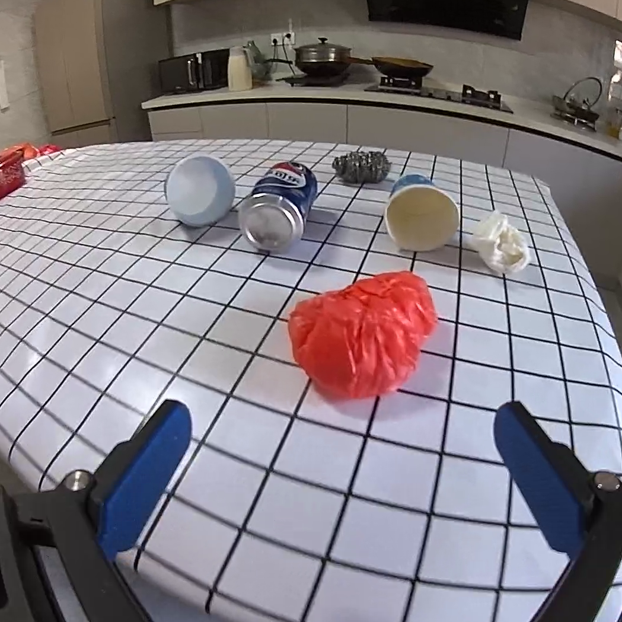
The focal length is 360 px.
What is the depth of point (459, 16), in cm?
142.1
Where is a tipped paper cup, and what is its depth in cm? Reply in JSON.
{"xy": [421, 214], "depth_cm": 33.3}
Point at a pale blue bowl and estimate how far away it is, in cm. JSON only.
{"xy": [200, 191], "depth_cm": 37.2}
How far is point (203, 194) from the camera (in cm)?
37.4
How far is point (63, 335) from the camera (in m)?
0.254
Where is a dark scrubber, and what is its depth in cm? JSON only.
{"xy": [362, 168], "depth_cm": 46.0}
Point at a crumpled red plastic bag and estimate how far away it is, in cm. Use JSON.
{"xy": [363, 333], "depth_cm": 20.6}
